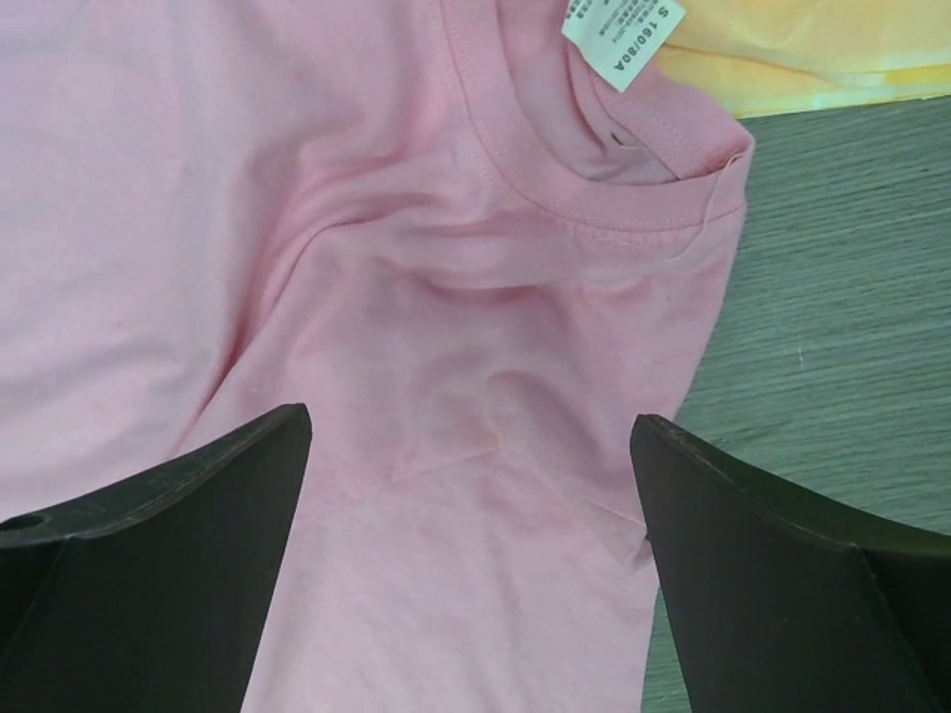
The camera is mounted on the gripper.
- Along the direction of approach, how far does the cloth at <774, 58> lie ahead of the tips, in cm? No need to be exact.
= 12
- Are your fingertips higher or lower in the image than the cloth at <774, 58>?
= lower
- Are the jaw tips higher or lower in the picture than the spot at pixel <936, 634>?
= higher
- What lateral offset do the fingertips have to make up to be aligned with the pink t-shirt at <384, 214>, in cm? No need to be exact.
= left: 3
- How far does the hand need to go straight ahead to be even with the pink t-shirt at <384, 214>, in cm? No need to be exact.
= 10
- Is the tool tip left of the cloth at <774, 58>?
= yes
